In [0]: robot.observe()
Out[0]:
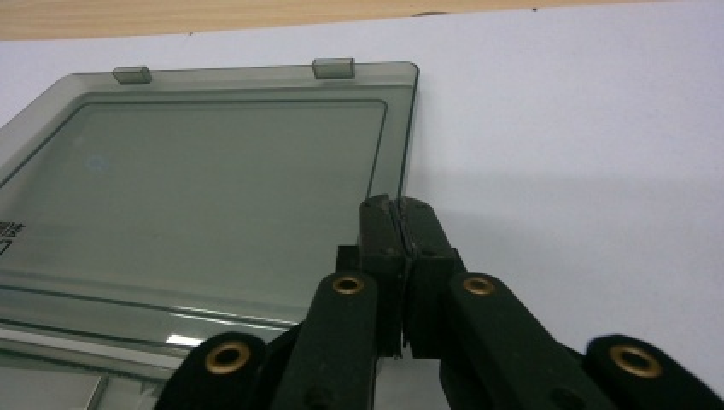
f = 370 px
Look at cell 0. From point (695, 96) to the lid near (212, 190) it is 20.4 centimeters.
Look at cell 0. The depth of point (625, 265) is 12.1 centimeters.
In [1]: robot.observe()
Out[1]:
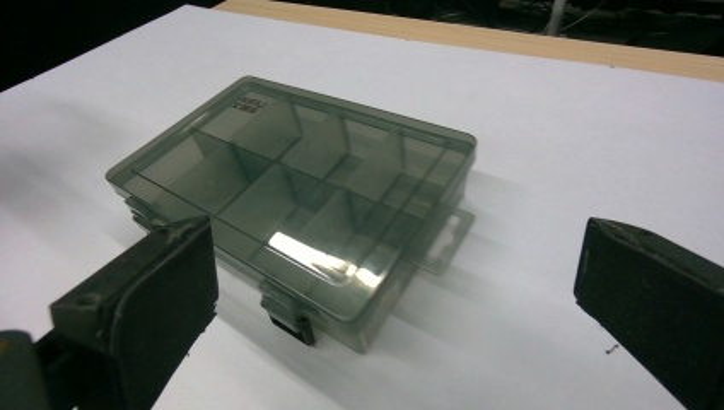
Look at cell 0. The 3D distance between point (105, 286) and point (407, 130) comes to 13.5 centimeters.
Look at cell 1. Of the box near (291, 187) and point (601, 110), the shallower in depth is the box near (291, 187).
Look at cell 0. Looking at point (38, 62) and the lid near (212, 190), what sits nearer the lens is the lid near (212, 190).
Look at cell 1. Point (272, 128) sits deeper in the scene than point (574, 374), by 11.2 centimeters.
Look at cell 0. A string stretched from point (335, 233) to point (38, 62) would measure 25.5 centimeters.
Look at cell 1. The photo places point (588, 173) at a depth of 24.7 centimeters.
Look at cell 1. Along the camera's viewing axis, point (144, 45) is 49.6 centimeters out.
